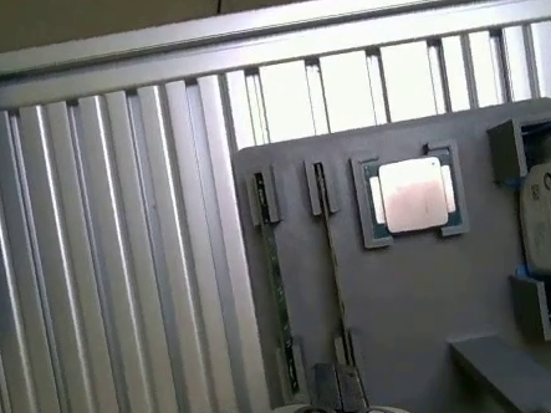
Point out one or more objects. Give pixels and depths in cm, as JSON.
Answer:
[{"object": "ram", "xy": [332, 264], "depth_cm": 31.0}, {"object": "gray tray", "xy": [432, 307], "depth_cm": 30.4}, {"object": "square chip", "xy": [412, 198], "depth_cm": 29.3}]

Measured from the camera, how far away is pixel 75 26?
123.3 cm

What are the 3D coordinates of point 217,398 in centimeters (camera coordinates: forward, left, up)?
(32.1, 3.9, -12.8)

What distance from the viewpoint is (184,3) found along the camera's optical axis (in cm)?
121.0

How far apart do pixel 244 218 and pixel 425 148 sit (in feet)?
0.40

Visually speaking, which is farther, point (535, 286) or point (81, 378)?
point (81, 378)

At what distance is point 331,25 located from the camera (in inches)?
12.79

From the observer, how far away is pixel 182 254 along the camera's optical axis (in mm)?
326

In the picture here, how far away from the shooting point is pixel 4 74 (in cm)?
33.5

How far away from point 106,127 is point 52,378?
0.569 feet

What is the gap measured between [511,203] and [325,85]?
141 millimetres

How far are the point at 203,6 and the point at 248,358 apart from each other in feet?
3.50

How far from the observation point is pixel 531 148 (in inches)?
10.81

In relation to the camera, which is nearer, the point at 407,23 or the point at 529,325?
the point at 529,325

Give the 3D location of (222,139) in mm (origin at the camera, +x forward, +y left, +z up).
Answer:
(326, 35, 43)

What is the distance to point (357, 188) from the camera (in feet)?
0.98

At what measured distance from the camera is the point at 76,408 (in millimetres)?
327

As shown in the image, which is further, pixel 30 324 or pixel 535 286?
pixel 30 324
